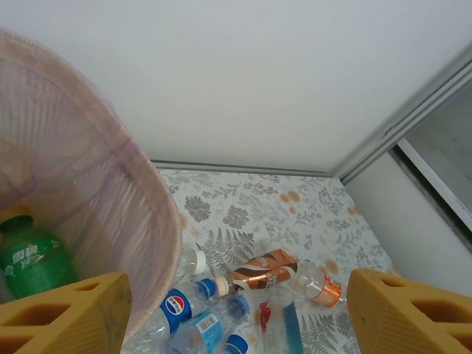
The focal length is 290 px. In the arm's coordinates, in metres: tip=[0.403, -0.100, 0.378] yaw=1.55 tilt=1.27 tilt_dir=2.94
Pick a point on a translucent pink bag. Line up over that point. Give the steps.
Translucent pink bag: pixel (111, 192)
Spot straight below the gripper: below the picture
Gap right in the picture ≈ -0.050 m
Gap up in the picture ≈ 0.117 m
Picture right, in the arm's axes = (cos(yaw), sin(yaw)) = (cos(1.55), sin(1.55)) = (0.021, 1.000)
Picture up, in the arm's axes = (-sin(yaw), cos(yaw)) = (-1.000, 0.021)
Move = gap right × picture right + gap up × picture up = -0.050 × (0.021, 1.000) + 0.117 × (-1.000, 0.021) = (-0.118, -0.048) m
Goal = tip + move = (0.403, -0.100) + (-0.118, -0.048) = (0.285, -0.148) m
Distance to move = √((-0.118)² + (-0.048)²) = 0.127 m
Lined up before moving (within 0.02 m)? 0.127 ≥ 0.02, so no
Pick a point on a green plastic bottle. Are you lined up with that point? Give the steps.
Green plastic bottle: pixel (29, 258)
Spot straight below the gripper: below the picture
Gap right in the picture ≈ -0.103 m
Gap up in the picture ≈ 0.102 m
Picture right, in the arm's axes = (cos(yaw), sin(yaw)) = (cos(1.55), sin(1.55)) = (0.021, 1.000)
Picture up, in the arm's axes = (-sin(yaw), cos(yaw)) = (-1.000, 0.021)
Move = gap right × picture right + gap up × picture up = -0.103 × (0.021, 1.000) + 0.102 × (-1.000, 0.021) = (-0.104, -0.101) m
Goal = tip + move = (0.403, -0.100) + (-0.104, -0.101) = (0.299, -0.201) m
Distance to move = √((-0.104)² + (-0.101)²) = 0.145 m
Lined up (within 0.02 m)? 0.145 ≥ 0.02, so no
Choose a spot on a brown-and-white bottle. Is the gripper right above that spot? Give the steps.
Brown-and-white bottle: pixel (262, 269)
Spot straight below the gripper: below the picture
Gap right in the picture ≈ 0.221 m
Gap up in the picture ≈ 0.203 m
Picture right, in the arm's axes = (cos(yaw), sin(yaw)) = (cos(1.55), sin(1.55)) = (0.021, 1.000)
Picture up, in the arm's axes = (-sin(yaw), cos(yaw)) = (-1.000, 0.021)
Move = gap right × picture right + gap up × picture up = 0.221 × (0.021, 1.000) + 0.203 × (-1.000, 0.021) = (-0.198, 0.225) m
Goal = tip + move = (0.403, -0.100) + (-0.198, 0.225) = (0.205, 0.125) m
Distance to move = √((-0.198)² + 0.225²) = 0.300 m
Lined up (within 0.02 m)? 0.300 ≥ 0.02, so no
